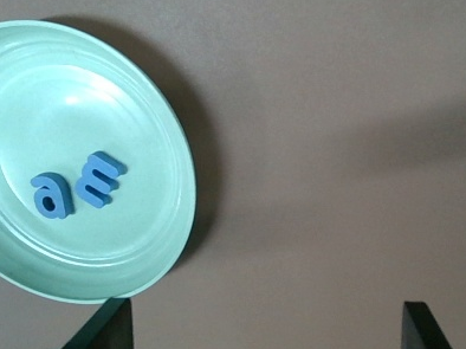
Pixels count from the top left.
[request] Moving forward 30 centimetres along where it's aimed, does the hand stay short of the green plate at (8, 98)?
[reply] No.
[request] Compared with the jaws, is the green plate at (8, 98) on the left or the right?
[reply] Left.
